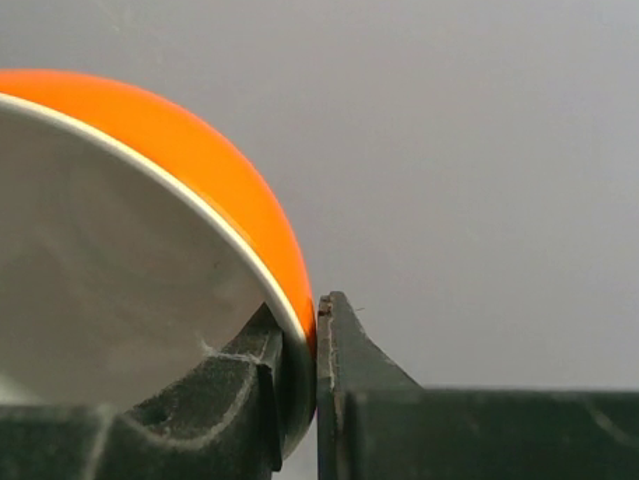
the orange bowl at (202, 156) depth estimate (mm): 121
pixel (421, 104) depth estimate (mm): 532
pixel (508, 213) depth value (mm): 576
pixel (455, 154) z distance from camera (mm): 552
